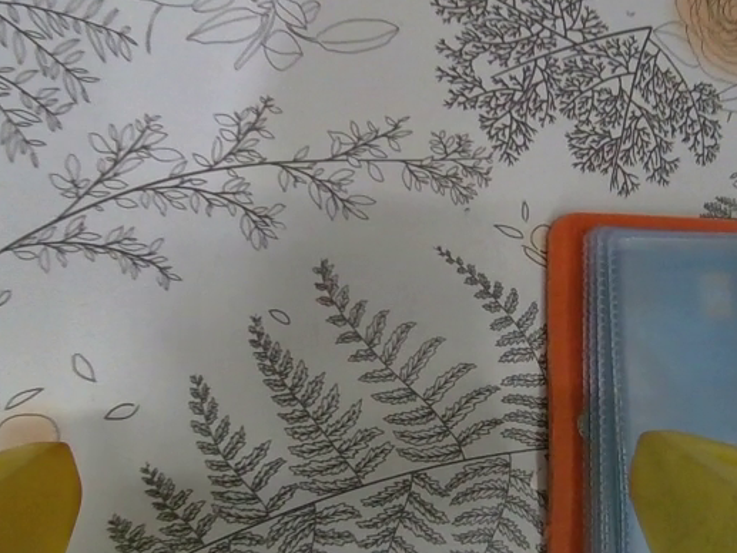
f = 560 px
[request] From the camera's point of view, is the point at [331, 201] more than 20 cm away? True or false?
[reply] False
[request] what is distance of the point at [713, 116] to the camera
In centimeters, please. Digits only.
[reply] 15.4
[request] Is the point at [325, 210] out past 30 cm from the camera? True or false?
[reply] False
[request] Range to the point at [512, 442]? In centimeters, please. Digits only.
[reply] 13.5
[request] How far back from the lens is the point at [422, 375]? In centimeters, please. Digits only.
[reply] 13.1
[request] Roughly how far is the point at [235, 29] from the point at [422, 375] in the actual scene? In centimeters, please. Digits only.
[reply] 9.2
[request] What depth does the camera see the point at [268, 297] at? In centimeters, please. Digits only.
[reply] 12.5
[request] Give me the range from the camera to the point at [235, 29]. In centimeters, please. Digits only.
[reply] 12.7
